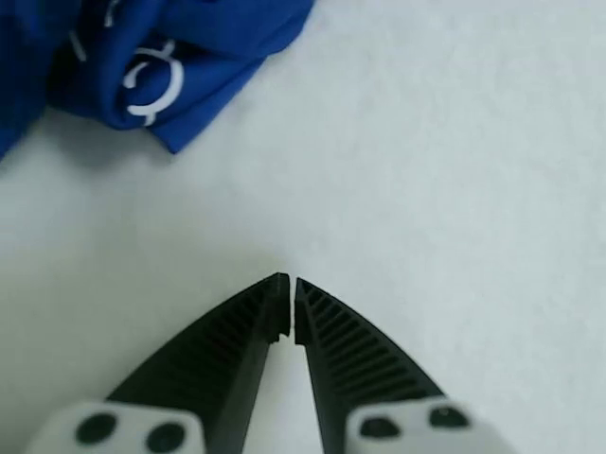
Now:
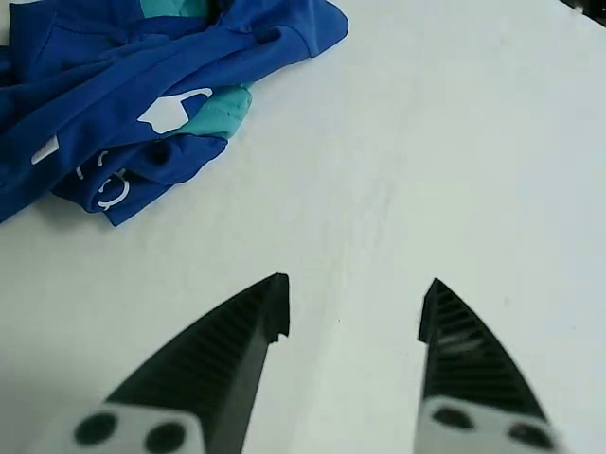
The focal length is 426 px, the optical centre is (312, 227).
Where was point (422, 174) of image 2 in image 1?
out of view
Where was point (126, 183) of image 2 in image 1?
[176, 65]
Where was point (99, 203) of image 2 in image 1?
[131, 109]
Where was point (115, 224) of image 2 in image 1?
[173, 150]
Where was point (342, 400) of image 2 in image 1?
out of view
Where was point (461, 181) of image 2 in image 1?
out of view
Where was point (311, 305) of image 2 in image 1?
[553, 259]
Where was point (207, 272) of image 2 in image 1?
[346, 217]
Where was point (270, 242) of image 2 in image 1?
[453, 147]
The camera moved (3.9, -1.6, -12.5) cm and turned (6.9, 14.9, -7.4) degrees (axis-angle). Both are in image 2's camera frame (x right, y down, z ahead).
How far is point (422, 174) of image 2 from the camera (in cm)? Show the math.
Same point in image 1: out of view, so can't triangulate
Depth ~ 33.4 cm
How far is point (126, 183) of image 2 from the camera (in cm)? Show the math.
Same point in image 1: (176, 65)
Lens distortion: small
With the camera's turn undone = (176, 65) rotated by (-6.9, -14.9, 7.4) degrees = (71, 82)
Parallax in y = 82 - 183 = -101 px
Pixels from centre = 82 - 227 = -145 px
Depth = (focal length * move down - pixels from centre * move ahead) / parallax = (426 * (-1.6) - (-145) * (-12.5)) / (-101) = (-681.6 - 1812.5) / (-101) = -2494.1 / (-101) = 24.7 cm
